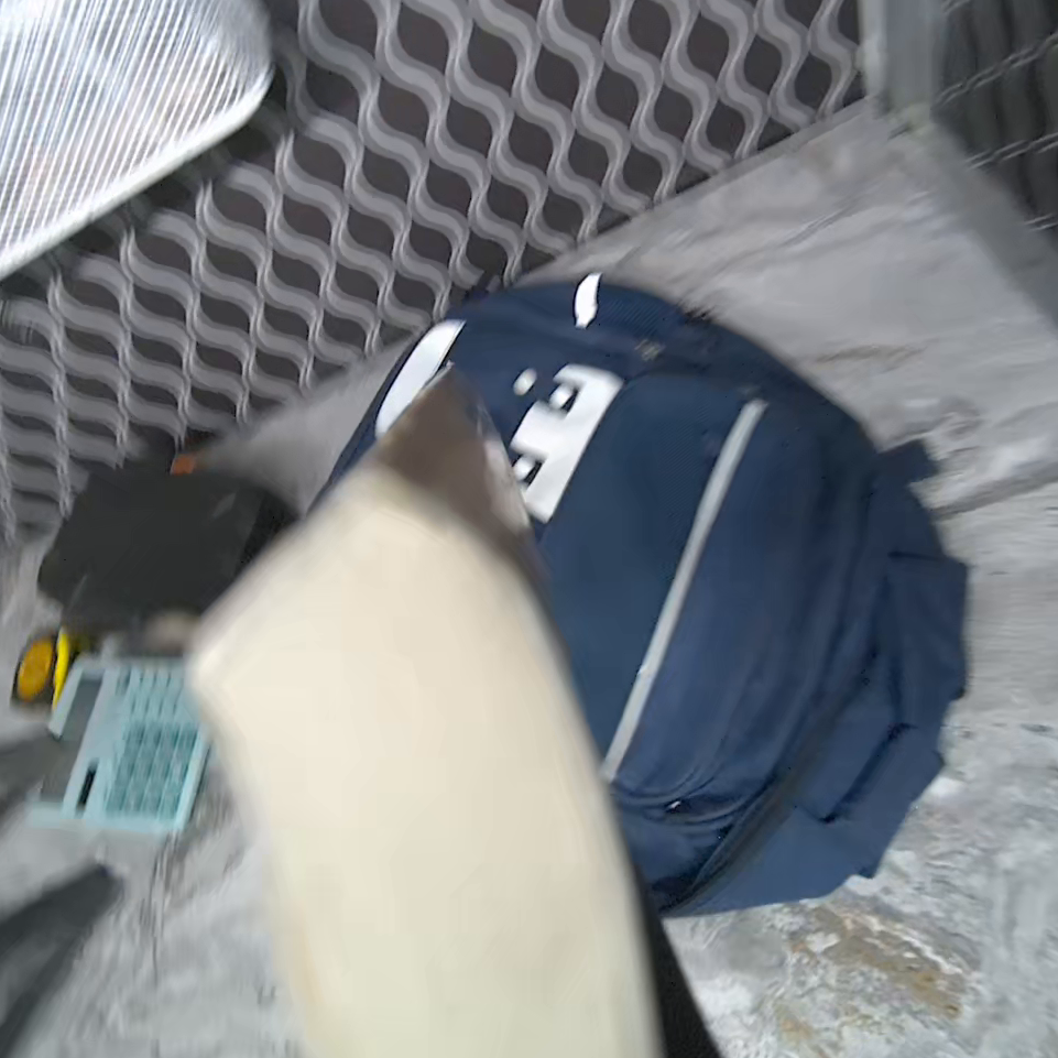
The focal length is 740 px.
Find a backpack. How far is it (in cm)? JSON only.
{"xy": [754, 580], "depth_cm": 44.5}
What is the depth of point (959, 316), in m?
0.54
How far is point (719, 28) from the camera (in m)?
0.61
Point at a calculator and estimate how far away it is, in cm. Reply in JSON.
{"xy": [123, 777], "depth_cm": 59.8}
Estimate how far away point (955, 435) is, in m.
0.49
